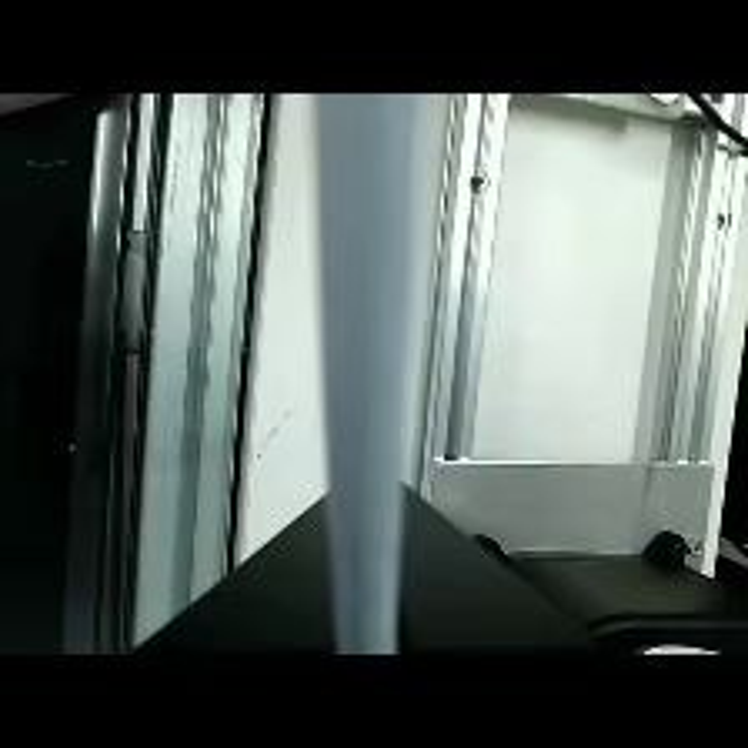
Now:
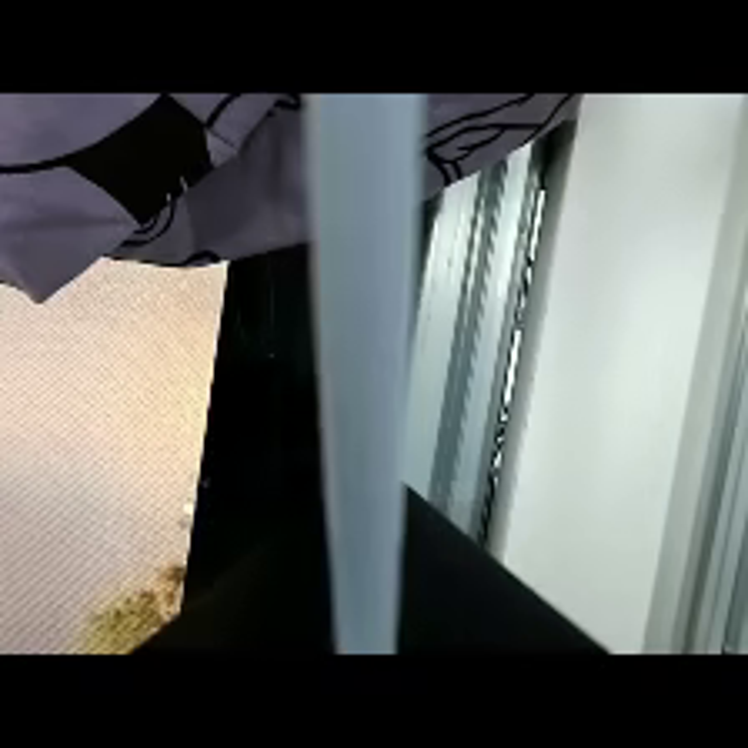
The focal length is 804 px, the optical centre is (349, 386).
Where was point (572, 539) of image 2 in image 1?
[319, 363]
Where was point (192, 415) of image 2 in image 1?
out of view
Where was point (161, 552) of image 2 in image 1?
out of view
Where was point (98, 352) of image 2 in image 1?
out of view
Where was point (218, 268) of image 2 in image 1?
out of view
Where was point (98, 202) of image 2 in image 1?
out of view
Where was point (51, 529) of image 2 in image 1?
out of view
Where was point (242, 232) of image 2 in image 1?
out of view
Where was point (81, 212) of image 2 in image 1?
out of view
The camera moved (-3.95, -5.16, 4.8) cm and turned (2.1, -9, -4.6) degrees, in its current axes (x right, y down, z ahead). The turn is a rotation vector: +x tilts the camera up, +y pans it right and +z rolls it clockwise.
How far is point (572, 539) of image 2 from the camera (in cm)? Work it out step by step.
Match in image 1: (319, 363)
Lens distortion: small
Corrected for the turn = (319, 363) rotated by (-2.1, 9, 4.6) degrees = (446, 395)
Shift in y = 395 − 539 = -144 px
Pixels from centre = 395 − 386 = 9 px
Depth = (focal length × move down − pixels from centre × move ahead) / shift = (804 × (-5.16) − 9 × 4.8) / (-144) = (-4148.64 − 43.2) / (-144) = -4191.84 / (-144) = 29.1 cm
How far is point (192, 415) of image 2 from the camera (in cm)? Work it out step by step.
Match in image 1: out of view, so can't triangulate
Depth ≈ 26.9 cm
